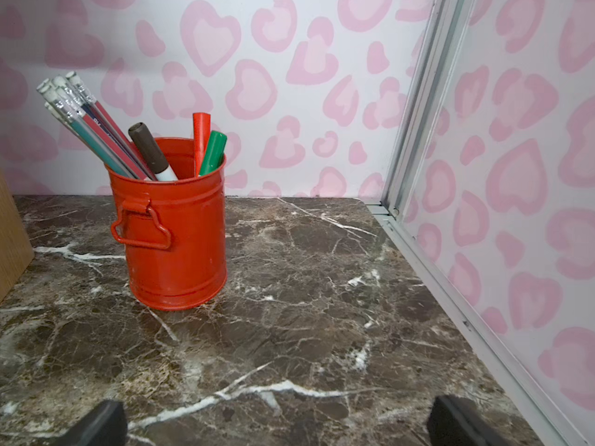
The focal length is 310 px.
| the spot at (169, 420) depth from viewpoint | 19.2 cm |
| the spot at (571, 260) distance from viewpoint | 30.5 cm |
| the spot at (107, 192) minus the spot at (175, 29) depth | 6.7 cm |
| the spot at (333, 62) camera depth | 44.4 cm |
